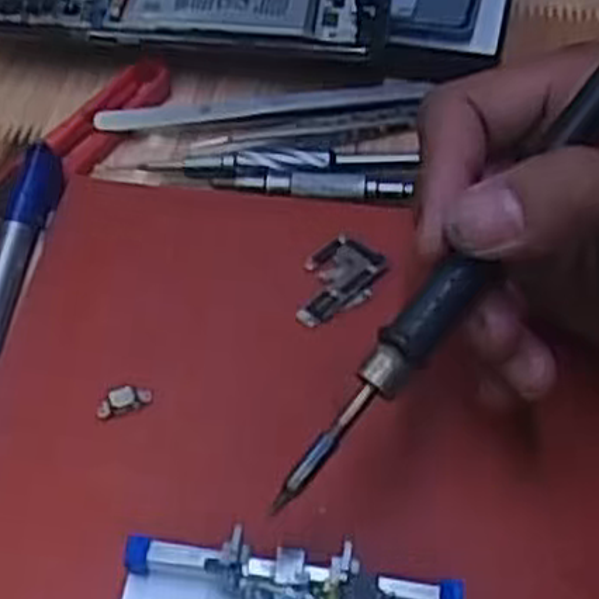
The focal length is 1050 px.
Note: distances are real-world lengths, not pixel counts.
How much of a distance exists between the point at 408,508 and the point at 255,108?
0.540ft

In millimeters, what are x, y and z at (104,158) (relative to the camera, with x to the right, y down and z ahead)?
(-71, -51, 377)

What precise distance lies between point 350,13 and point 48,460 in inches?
8.26

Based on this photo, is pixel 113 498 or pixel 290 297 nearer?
pixel 113 498

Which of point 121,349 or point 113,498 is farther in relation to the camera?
point 121,349

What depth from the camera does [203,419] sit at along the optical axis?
1.006 feet

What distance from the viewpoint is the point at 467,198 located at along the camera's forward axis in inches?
9.90

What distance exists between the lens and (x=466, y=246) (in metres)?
0.249

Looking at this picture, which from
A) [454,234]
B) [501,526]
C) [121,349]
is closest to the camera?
[454,234]

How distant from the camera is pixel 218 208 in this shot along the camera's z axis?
0.361 meters

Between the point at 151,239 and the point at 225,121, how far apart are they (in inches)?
2.29

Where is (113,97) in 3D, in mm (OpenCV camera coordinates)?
(-71, -77, 395)

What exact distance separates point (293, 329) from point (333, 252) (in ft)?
0.109

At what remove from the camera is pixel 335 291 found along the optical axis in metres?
0.334

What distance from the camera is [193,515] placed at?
289 millimetres

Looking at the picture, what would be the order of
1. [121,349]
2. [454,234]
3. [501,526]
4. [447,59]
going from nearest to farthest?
[454,234] → [501,526] → [121,349] → [447,59]

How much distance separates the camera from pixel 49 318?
329 millimetres

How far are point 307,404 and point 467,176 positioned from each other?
0.086 m

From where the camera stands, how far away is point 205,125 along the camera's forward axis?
0.381m

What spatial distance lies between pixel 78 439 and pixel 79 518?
2.4 centimetres

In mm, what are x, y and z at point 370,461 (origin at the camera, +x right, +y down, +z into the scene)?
(20, 45, 301)

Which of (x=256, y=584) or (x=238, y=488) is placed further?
(x=238, y=488)

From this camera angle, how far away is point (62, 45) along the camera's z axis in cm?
39.7
